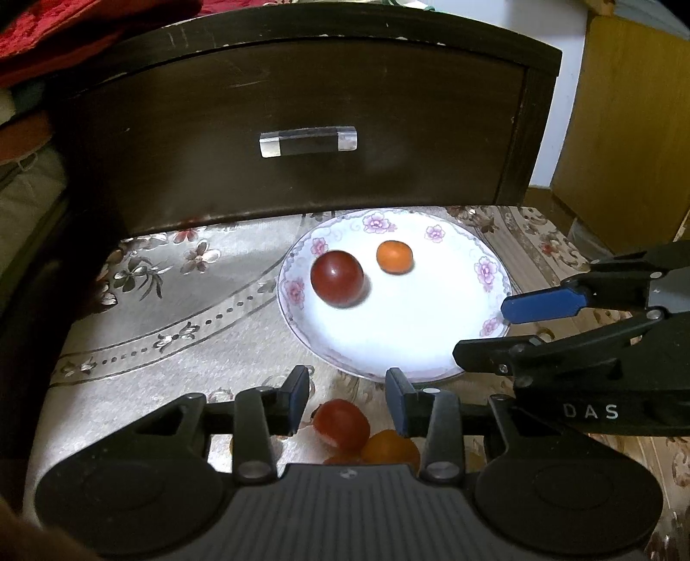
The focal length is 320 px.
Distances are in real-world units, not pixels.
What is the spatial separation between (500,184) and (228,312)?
0.334 meters

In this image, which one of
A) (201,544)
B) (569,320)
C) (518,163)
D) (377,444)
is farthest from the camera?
(518,163)

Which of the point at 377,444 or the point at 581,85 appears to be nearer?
the point at 377,444

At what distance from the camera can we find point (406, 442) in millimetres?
164

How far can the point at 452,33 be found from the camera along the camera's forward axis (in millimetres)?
207

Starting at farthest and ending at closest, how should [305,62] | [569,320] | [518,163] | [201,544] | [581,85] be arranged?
1. [581,85]
2. [518,163]
3. [569,320]
4. [305,62]
5. [201,544]

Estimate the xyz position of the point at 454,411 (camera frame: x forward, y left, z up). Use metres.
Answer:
(0.085, -0.031, -0.032)

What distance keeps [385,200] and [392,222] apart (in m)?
0.057

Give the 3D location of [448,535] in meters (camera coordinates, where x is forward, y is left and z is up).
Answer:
(0.041, -0.017, -0.039)

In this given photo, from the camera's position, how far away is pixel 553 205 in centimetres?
80.0

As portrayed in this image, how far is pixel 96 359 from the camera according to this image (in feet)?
0.697

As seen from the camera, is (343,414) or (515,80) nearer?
(343,414)

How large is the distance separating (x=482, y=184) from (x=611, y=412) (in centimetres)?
33.3

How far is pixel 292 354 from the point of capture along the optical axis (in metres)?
0.232

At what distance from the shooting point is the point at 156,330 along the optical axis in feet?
0.787

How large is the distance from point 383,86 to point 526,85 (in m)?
0.160

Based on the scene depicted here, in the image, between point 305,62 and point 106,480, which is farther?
point 305,62

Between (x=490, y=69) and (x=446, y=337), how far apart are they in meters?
0.267

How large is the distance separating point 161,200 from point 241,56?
173 mm

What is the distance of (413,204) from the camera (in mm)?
353

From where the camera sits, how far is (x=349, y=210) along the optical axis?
1.139 feet

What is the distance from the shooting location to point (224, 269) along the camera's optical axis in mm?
291

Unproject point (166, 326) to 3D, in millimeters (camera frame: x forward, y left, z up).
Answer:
(244, 155, -23)
